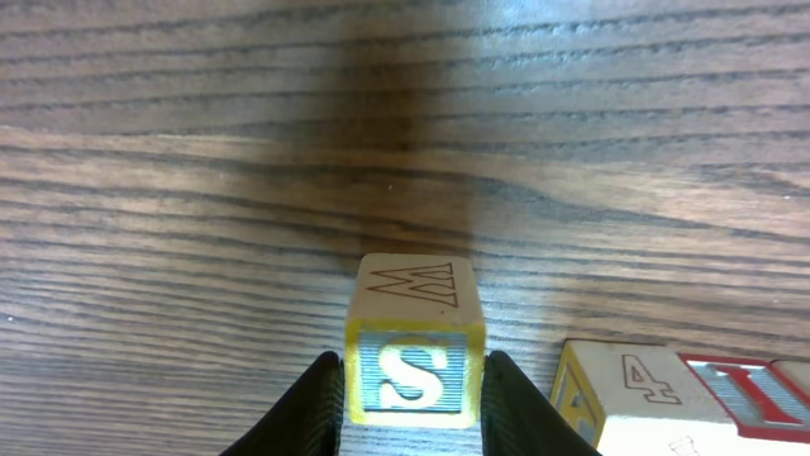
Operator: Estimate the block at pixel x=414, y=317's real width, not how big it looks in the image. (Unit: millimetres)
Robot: about 28 millimetres
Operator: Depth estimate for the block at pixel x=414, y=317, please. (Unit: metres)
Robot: about 0.084 metres
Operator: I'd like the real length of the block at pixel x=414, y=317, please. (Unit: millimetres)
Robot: about 41 millimetres
